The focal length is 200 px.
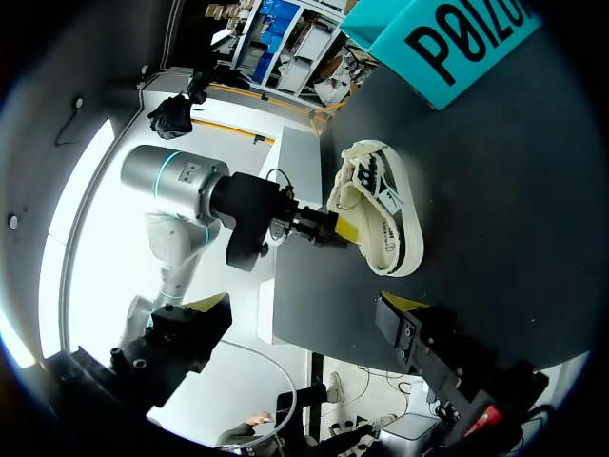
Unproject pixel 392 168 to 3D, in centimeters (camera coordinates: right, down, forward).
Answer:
(13.4, -9.1, 28.1)

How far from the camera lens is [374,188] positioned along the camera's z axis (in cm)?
25.4

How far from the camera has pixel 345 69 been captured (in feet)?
5.393

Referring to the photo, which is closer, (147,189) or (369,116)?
(147,189)

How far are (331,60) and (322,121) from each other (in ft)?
2.886

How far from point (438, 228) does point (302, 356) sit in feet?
6.034

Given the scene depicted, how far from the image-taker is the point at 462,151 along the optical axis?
194mm

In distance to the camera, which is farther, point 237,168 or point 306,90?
point 306,90

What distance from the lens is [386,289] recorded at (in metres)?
0.286

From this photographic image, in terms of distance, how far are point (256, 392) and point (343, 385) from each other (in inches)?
29.96

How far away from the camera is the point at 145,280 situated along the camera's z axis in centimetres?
118.8

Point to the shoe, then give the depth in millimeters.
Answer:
(386, 214), 233 millimeters

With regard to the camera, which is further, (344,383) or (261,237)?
(344,383)

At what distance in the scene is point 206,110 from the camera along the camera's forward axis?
1.762 meters

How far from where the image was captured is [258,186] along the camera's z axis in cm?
23.2

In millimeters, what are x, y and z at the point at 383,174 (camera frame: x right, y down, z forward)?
(114, -77, 275)

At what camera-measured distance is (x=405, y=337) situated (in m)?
0.069

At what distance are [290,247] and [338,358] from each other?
437mm
